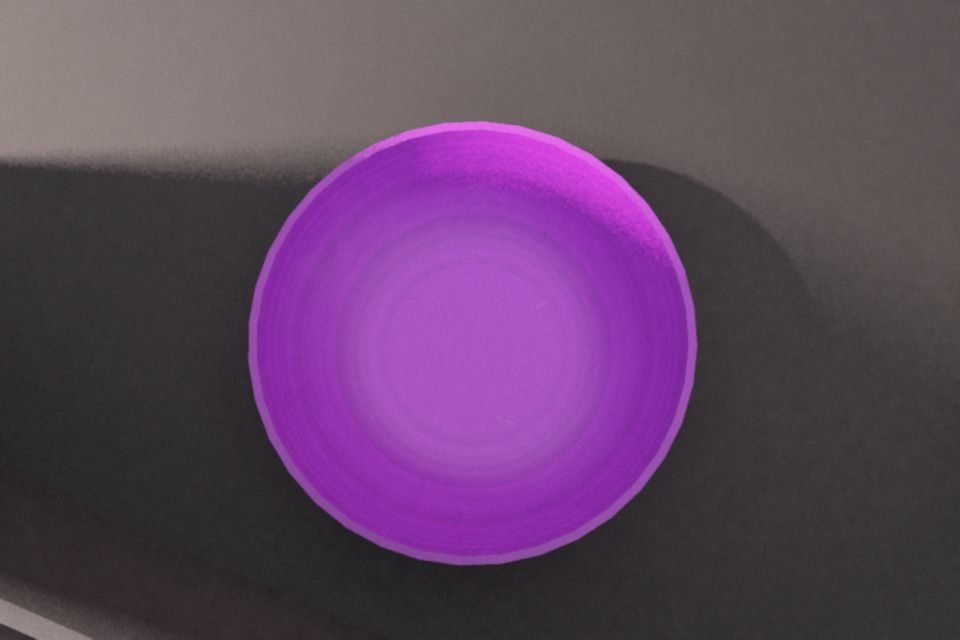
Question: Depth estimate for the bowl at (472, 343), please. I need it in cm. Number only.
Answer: 41.0

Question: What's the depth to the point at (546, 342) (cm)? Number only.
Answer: 41.0

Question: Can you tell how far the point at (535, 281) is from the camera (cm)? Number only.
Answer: 41.4

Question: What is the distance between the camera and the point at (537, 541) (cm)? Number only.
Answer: 36.4

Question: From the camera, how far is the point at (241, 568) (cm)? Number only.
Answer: 40.0

